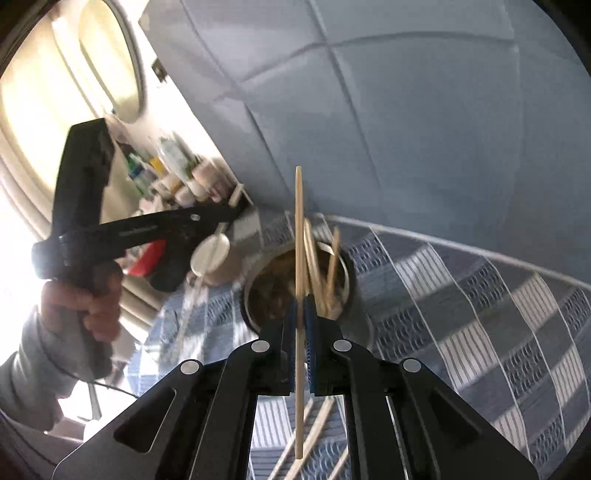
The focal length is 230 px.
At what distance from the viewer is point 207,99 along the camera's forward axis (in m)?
0.368

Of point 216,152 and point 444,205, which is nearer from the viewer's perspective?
point 444,205

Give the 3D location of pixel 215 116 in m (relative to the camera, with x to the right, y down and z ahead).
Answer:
(-0.167, -0.273, 0.403)

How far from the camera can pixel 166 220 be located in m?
0.130

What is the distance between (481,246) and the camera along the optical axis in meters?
0.270

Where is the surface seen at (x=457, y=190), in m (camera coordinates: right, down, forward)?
(0.214, -0.072, 0.235)

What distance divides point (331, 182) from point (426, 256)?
205mm

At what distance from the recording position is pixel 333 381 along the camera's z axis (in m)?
0.067

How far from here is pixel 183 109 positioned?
442mm

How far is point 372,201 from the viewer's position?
1.176 feet

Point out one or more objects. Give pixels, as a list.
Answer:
- wooden chopstick [299, 229]

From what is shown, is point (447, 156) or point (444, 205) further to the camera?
point (444, 205)

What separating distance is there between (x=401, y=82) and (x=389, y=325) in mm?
307

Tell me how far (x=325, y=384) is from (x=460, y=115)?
0.263 m

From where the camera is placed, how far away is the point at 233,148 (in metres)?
0.470

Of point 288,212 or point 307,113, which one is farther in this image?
point 288,212

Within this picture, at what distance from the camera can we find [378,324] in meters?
0.296

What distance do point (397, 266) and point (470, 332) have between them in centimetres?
16.1
